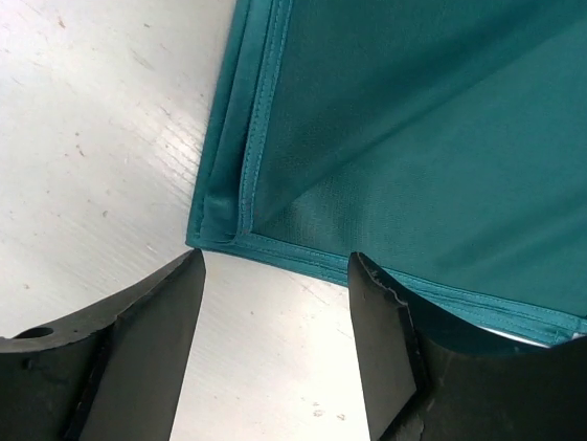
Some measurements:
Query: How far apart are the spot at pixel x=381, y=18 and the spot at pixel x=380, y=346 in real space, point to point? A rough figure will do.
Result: 6 inches
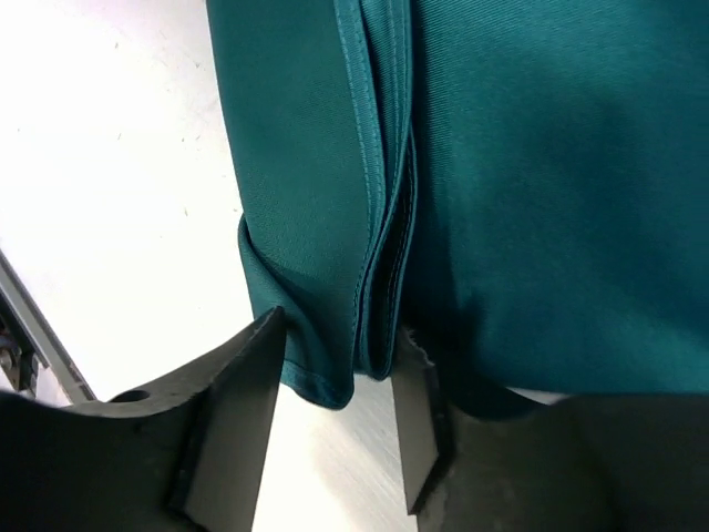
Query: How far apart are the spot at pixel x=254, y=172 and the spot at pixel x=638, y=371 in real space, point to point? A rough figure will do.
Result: 5 inches
